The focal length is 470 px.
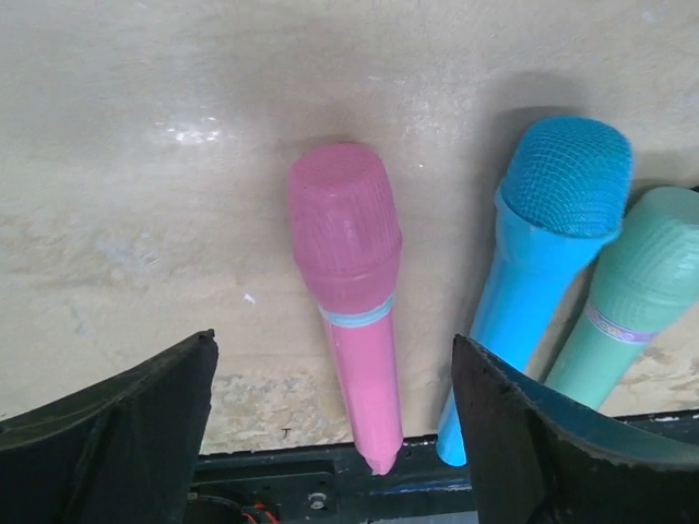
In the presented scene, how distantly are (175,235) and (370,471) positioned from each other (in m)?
0.24

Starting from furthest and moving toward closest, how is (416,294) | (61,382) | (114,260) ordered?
1. (61,382)
2. (416,294)
3. (114,260)

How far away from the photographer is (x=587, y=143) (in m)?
0.16

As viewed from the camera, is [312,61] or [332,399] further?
[332,399]

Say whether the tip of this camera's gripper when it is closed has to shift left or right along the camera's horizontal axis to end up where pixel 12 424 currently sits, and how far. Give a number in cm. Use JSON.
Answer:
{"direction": "left", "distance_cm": 5.0}

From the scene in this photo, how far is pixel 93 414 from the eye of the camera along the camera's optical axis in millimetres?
81

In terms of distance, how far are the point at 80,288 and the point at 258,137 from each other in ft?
0.39

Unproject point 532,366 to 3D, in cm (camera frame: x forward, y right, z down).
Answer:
(29.3, 11.6, 6.6)

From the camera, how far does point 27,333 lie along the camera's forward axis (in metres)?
0.24

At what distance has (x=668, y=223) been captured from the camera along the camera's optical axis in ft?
0.62

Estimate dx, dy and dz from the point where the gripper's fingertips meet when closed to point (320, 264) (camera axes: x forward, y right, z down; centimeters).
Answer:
(3.3, -0.6, -2.4)

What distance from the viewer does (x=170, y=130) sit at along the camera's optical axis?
7.25 inches

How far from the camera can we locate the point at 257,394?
0.29 meters

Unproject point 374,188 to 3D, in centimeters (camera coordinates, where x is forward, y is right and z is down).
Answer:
(17.0, 0.9, -2.7)

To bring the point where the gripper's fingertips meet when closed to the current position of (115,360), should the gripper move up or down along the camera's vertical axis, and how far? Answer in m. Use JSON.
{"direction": "down", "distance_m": 0.029}

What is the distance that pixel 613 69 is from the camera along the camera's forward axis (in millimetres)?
182

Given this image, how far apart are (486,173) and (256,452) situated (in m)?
0.25

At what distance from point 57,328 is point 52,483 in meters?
0.21

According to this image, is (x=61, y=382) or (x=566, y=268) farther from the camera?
(x=61, y=382)

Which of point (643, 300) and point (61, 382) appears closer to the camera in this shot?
point (643, 300)

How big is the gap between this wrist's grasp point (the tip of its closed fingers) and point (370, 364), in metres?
0.09

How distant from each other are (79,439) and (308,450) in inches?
11.01

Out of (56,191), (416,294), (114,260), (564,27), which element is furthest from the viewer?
(416,294)

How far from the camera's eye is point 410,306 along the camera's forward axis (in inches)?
9.94

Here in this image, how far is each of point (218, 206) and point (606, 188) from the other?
154 mm

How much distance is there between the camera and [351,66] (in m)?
0.17

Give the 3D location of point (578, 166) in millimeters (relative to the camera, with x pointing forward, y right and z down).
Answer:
(160, 79, -33)
